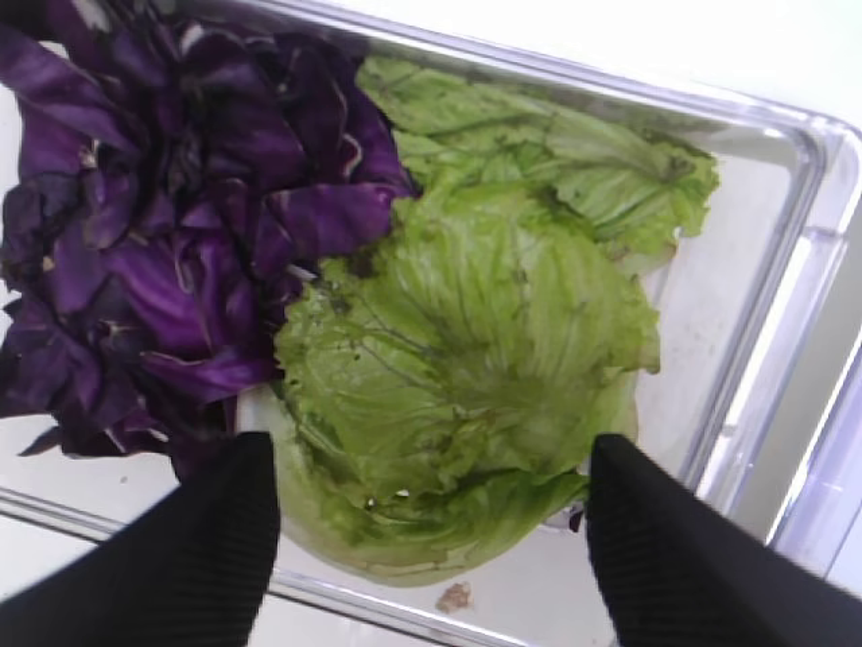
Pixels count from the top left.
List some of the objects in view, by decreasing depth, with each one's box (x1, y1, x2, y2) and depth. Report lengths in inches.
- clear plastic container: [768, 333, 862, 594]; 7.8 in
- clear plastic container: [0, 0, 862, 647]; 7.2 in
- green lettuce leaf: [276, 170, 659, 585]; 6.6 in
- purple cabbage: [0, 0, 413, 477]; 6.5 in
- green lettuce leaf: [361, 57, 718, 274]; 6.4 in

